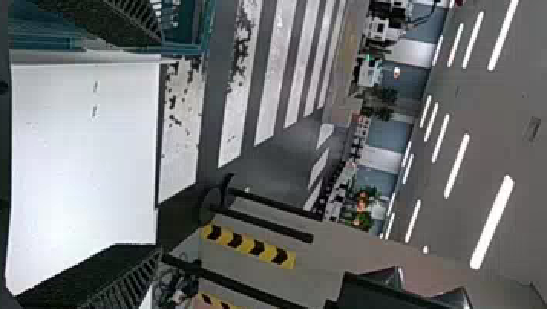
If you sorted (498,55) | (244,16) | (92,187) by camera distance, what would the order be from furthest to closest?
(498,55) > (244,16) > (92,187)

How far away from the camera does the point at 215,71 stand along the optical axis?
7.471 ft

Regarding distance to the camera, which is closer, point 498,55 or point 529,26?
point 529,26

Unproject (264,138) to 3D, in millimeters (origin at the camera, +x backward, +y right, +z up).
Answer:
(-3633, -96, 178)

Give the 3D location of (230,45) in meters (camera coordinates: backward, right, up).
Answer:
(-2.371, -0.304, 0.786)

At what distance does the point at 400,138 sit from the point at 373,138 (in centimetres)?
115.9

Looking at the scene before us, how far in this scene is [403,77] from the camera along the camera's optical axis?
44.352 feet

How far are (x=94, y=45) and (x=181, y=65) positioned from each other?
171.8cm

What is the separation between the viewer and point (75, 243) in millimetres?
533

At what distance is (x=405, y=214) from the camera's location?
31.689 ft

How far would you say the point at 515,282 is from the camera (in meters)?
2.68

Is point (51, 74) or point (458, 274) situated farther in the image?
point (458, 274)

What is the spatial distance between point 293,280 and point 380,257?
0.77 metres

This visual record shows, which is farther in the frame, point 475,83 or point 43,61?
point 475,83

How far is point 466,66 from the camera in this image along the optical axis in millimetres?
7206

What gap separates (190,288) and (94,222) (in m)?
2.39

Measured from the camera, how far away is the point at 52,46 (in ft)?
0.80

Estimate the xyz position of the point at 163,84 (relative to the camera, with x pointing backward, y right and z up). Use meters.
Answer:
(-1.797, -0.588, 0.375)

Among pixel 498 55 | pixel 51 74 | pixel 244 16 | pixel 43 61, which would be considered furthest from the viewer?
pixel 498 55

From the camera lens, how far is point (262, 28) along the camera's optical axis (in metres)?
2.79

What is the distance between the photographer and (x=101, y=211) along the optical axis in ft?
1.85

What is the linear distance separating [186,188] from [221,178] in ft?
1.74

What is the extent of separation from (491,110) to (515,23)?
1.36 m
